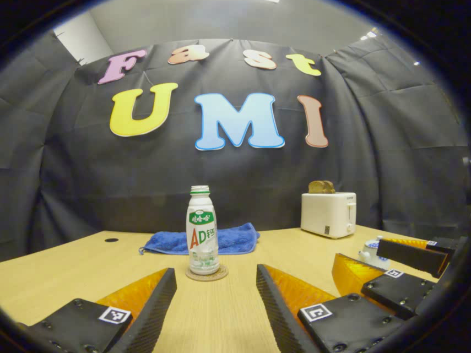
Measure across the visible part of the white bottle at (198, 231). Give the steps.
Actual span ≈ 6.1 cm
Edge pixels: (186, 232), (217, 231)
Span in pixels = √((217 - 186)² + (232 - 231)²) = 31 px
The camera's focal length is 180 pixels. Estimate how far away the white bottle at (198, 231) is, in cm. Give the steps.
Distance = focal length · actual span / span in pixels = 180 · 6.1 / 31 = 35.4 cm
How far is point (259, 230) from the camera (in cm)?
73.1
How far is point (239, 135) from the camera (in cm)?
68.5
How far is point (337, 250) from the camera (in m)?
0.40
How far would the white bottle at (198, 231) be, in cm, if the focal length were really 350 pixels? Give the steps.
Distance = focal length · actual span / span in pixels = 350 · 6.1 / 31 = 68.9 cm
